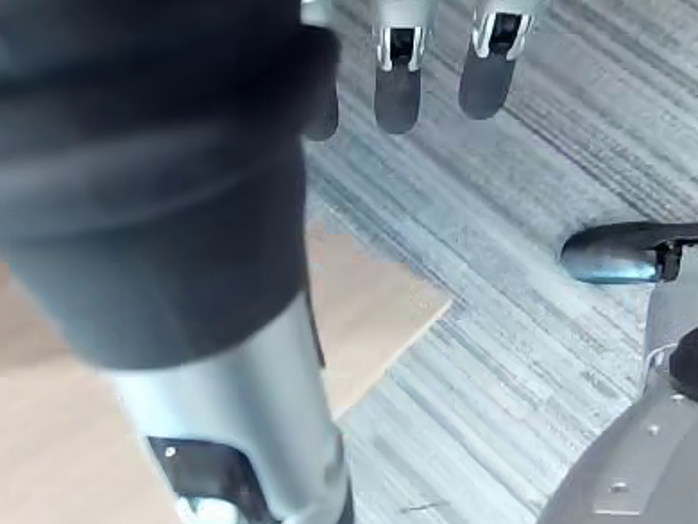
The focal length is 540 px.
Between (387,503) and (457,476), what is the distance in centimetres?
15.7

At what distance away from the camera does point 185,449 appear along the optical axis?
0.061 meters

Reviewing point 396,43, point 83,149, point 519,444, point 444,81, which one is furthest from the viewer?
point 519,444

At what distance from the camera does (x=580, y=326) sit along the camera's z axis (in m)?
0.661

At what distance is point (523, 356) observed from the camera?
0.711m

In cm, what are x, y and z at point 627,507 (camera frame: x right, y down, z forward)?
(12.0, 10.5, 23.7)

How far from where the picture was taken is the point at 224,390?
2.27 inches

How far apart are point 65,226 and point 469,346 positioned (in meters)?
0.734

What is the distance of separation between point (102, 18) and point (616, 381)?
2.389 feet

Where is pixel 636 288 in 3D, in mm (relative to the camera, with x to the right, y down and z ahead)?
(321, 30, 616)

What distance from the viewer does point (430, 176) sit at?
693 mm

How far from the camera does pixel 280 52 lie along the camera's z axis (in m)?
0.050

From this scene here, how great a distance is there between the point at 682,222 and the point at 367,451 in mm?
579

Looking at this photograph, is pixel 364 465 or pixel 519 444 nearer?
pixel 519 444

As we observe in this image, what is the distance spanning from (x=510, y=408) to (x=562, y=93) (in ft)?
1.351

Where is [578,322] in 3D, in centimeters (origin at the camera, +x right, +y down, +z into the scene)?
(27.6, 7.3, 66.1)

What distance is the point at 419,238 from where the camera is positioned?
0.729m

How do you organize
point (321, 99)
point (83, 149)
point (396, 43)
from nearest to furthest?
point (83, 149) < point (321, 99) < point (396, 43)

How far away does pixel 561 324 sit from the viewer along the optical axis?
2.204 ft

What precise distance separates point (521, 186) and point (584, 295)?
0.149 m

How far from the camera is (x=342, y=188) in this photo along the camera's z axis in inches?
30.12

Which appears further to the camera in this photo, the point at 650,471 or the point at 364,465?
the point at 364,465
